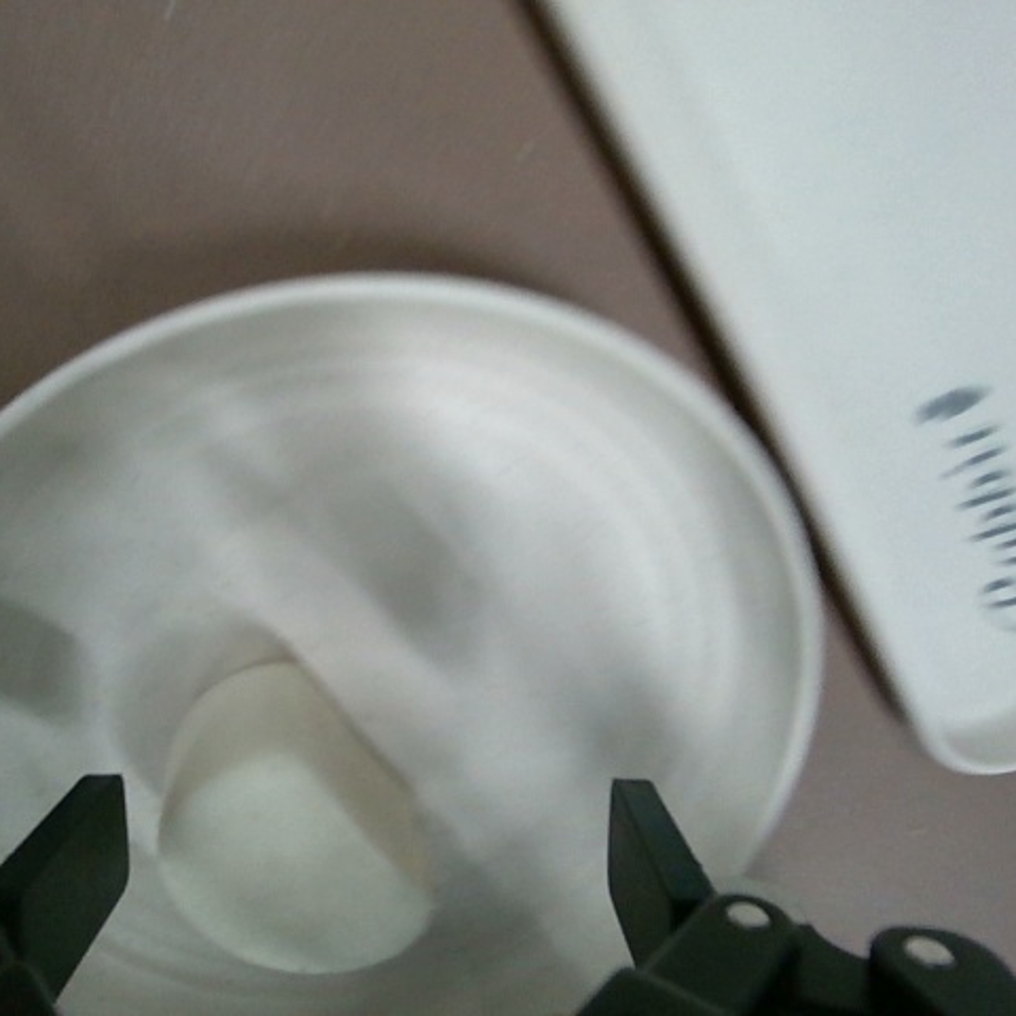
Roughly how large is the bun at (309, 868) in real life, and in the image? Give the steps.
Real size ≈ 6.5 cm
Edge pixels: (185, 721), (387, 960)
Apparent size = √((387 - 185)² + (960 - 721)²) = 313 px
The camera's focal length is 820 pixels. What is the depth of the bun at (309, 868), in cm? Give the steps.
Distance from the camera = focal length · real size / apparent size = 820 · 6.5 / 313 = 17.0 cm
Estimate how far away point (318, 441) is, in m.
0.165
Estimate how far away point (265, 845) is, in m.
0.156
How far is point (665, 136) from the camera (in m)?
0.153
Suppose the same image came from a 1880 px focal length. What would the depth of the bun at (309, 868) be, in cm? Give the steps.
Distance from the camera = focal length · real size / apparent size = 1880 · 6.5 / 313 = 39.0 cm
